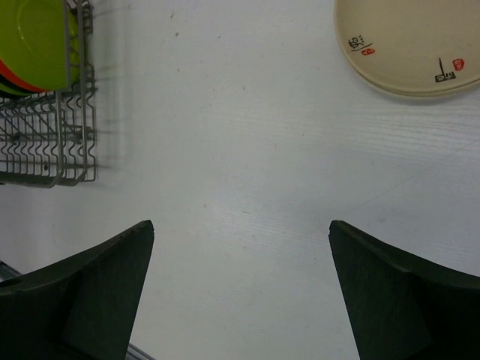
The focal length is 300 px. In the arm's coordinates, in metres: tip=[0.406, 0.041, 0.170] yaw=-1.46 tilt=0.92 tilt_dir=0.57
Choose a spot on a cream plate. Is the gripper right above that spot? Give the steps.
Cream plate: at (409, 45)
Spot straight below the gripper: (330, 196)
Offset right in the picture ≈ 0.070 m
Offset up in the picture ≈ 0.134 m
Picture right, in the arm's axes = (cos(yaw), sin(yaw)) = (cos(-1.46), sin(-1.46)) = (0.111, -0.994)
Picture up, in the arm's axes = (-sin(yaw), cos(yaw)) = (0.994, 0.111)
Move = offset right · picture right + offset up · picture up = 0.070 · (0.111, -0.994) + 0.134 · (0.994, 0.111) = (0.141, -0.055) m
Goal = tip + move = (0.406, 0.041) + (0.141, -0.055) = (0.547, -0.014) m
Distance to move = √(0.141² + (-0.055)²) = 0.151 m
Lined up (within 0.02 m)? 0.151 ≥ 0.02, so no
